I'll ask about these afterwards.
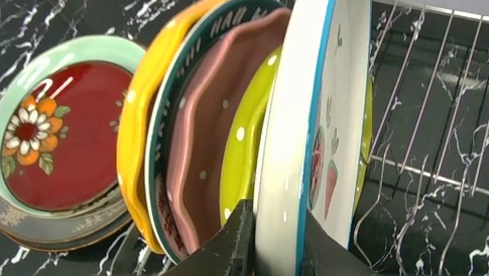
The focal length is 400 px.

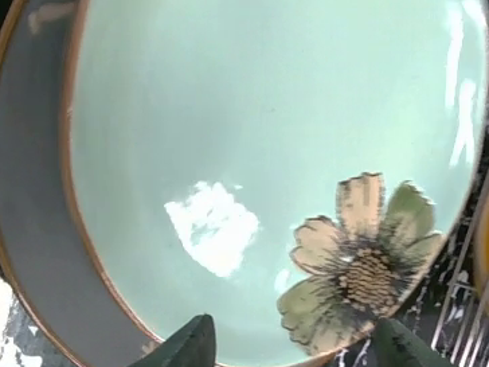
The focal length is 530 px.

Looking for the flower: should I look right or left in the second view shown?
Right

